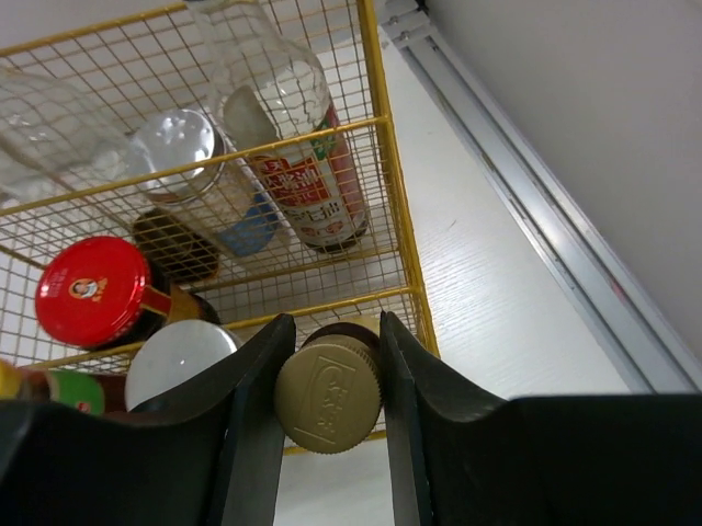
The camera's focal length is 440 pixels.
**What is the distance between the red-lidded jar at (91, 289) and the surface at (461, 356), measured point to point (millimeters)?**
276 mm.

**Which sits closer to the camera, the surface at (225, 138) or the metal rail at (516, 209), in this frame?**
The surface at (225, 138).

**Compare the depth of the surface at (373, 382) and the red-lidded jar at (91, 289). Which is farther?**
The red-lidded jar at (91, 289).

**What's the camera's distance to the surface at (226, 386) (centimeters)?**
8.5 cm.

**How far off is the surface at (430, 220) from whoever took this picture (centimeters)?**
41.5 cm.

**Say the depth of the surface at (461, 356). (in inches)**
14.4 in.

